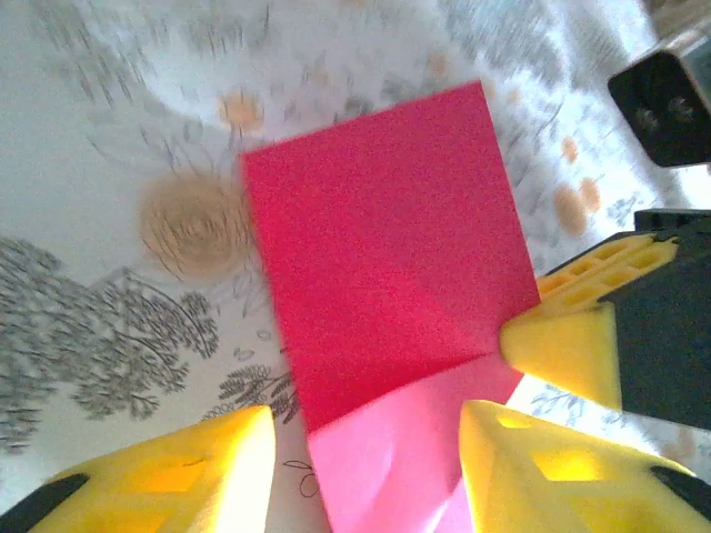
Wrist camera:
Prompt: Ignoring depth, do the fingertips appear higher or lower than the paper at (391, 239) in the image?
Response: lower

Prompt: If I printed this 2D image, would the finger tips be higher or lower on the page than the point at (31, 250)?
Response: lower

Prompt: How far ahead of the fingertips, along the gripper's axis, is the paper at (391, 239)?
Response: 7.5 cm

